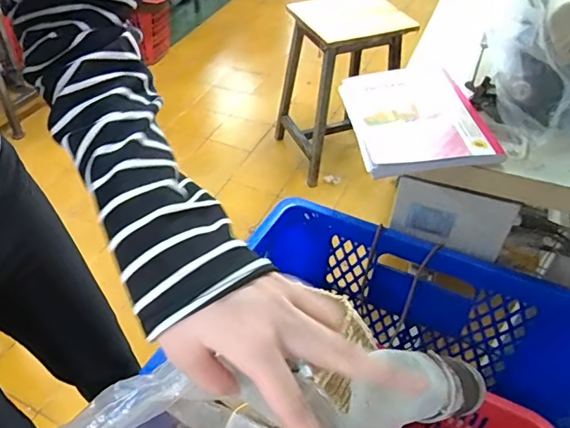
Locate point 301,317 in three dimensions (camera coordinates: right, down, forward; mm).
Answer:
(7, 55, 266)

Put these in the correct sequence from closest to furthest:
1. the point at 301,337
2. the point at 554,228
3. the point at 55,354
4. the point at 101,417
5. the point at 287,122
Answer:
the point at 301,337
the point at 101,417
the point at 55,354
the point at 554,228
the point at 287,122

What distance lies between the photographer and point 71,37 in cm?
30.5

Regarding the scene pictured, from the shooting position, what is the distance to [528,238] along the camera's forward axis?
0.76 m

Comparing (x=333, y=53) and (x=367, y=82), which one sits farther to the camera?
(x=333, y=53)

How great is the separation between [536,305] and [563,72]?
29.7cm

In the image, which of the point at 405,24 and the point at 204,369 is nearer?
the point at 204,369

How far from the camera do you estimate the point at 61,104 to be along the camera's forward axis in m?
0.30

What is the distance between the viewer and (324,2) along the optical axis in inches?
70.81

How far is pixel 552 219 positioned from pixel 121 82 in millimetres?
647

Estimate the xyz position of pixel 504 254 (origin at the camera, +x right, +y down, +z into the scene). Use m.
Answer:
(0.320, 0.062, 0.790)

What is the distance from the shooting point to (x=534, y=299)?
2.305 feet

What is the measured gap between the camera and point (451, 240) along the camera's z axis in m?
0.78

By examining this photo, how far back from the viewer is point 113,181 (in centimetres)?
26.5

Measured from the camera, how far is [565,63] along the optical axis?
2.115ft

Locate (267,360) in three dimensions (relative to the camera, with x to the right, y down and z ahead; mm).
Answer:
(-10, 74, 250)

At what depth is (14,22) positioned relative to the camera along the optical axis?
1.123 feet

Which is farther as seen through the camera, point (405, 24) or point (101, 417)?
point (405, 24)

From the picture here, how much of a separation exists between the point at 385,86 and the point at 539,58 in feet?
0.69

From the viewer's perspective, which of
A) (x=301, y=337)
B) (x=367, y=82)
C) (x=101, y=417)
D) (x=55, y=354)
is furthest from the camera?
(x=367, y=82)

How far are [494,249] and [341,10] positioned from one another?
1239 millimetres

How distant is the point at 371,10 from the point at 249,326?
1.58 metres

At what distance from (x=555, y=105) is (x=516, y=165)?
10.8cm
